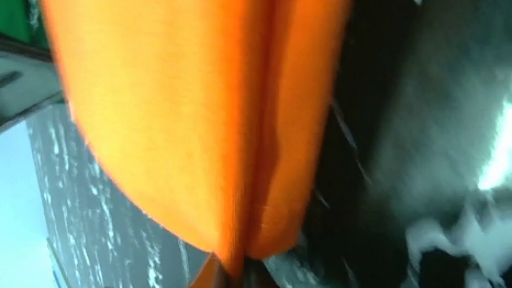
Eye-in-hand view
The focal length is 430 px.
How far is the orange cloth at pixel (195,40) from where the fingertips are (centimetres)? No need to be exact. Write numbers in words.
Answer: Seven centimetres
